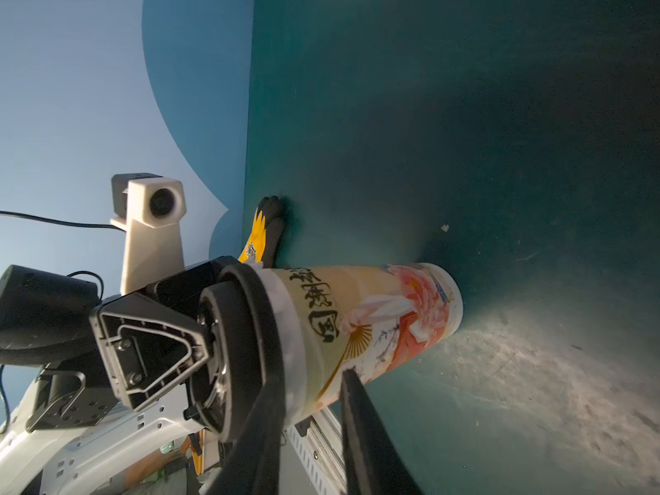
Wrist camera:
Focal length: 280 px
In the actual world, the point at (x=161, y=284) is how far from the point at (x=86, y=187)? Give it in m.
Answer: Approximately 0.491 meters.
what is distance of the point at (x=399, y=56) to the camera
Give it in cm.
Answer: I'd estimate 27.1 centimeters.
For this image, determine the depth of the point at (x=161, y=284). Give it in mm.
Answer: Roughly 192 millimeters.
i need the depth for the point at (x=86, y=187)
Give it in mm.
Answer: 498 millimeters from the camera.
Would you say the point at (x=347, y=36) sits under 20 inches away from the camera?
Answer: Yes.
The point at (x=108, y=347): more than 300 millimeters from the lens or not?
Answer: No.
